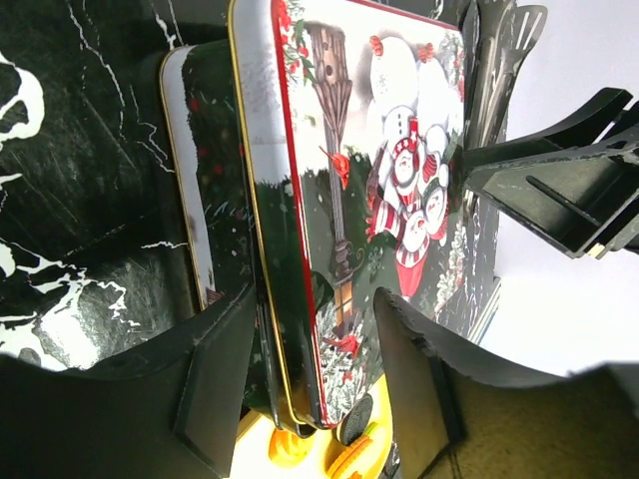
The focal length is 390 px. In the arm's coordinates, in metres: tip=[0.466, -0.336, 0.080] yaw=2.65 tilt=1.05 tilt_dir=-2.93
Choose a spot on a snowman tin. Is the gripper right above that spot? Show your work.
Snowman tin: at (349, 85)
Going straight down, the gripper lands at: (316, 293)
Error right in the image ≈ 0.019 m
Error up in the image ≈ 0.076 m
Image right, in the arm's axes = (cos(yaw), sin(yaw)) = (cos(2.65), sin(2.65)) = (-0.882, 0.472)
Image up, in the arm's axes = (-sin(yaw), cos(yaw)) = (-0.472, -0.882)
Move = error right × image right + error up × image up = 0.019 × (-0.882, 0.472) + 0.076 × (-0.472, -0.882) = (-0.053, -0.058) m
Goal = tip + move = (0.466, -0.336) + (-0.053, -0.058) = (0.413, -0.394) m
Distance to move = √((-0.053)² + (-0.058)²) = 0.079 m
Lined up (within 0.02 m)? 0.079 ≥ 0.02, so no
